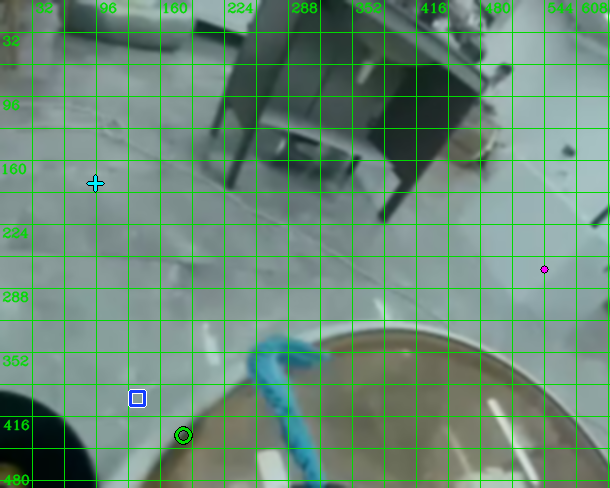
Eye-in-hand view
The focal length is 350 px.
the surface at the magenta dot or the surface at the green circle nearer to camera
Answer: The surface at the green circle.
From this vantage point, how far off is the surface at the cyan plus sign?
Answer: 92.6 cm.
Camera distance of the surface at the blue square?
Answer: 53.9 cm.
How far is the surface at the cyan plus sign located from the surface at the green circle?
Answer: 98.1 cm.
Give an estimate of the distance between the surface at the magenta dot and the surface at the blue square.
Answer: 183.7 cm.
